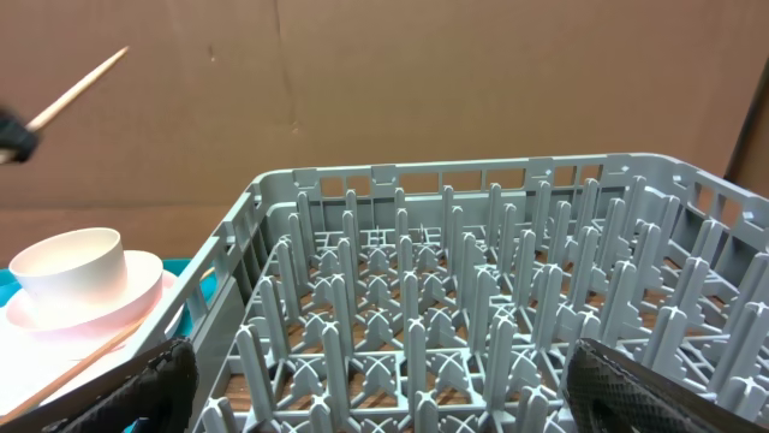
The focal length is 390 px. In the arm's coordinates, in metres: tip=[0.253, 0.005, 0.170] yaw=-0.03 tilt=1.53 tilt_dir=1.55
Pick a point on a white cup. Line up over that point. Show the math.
White cup: pixel (67, 270)
Going straight down, the gripper lands: below the image
Error right in the image ≈ -0.249 m
Error up in the image ≈ 0.178 m
Image right, in the arm's axes = (cos(yaw), sin(yaw)) = (cos(-0.03), sin(-0.03)) = (1.000, -0.030)
Image up, in the arm's axes = (-sin(yaw), cos(yaw)) = (0.030, 1.000)
Move = error right * image right + error up * image up = -0.249 * (1.000, -0.030) + 0.178 * (0.030, 1.000) = (-0.244, 0.185) m
Goal = tip + move = (0.253, 0.005) + (-0.244, 0.185) = (0.009, 0.190) m
Length of the move = sqrt((-0.244)^2 + 0.185^2) = 0.306 m
Lined up to begin with (within 0.02 m)? 0.306 >= 0.02, so no
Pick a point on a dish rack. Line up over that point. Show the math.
Dish rack: pixel (449, 233)
Going straight down, the gripper lands: below the image
Error right in the image ≈ 0.066 m
Error up in the image ≈ 0.306 m
Image right, in the arm's axes = (cos(yaw), sin(yaw)) = (cos(-0.03), sin(-0.03)) = (1.000, -0.030)
Image up, in the arm's axes = (-sin(yaw), cos(yaw)) = (0.030, 1.000)
Move = error right * image right + error up * image up = 0.066 * (1.000, -0.030) + 0.306 * (0.030, 1.000) = (0.075, 0.304) m
Goal = tip + move = (0.253, 0.005) + (0.075, 0.304) = (0.328, 0.309) m
Length of the move = sqrt(0.075^2 + 0.304^2) = 0.313 m
Lined up to begin with (within 0.02 m)? 0.313 >= 0.02, so no
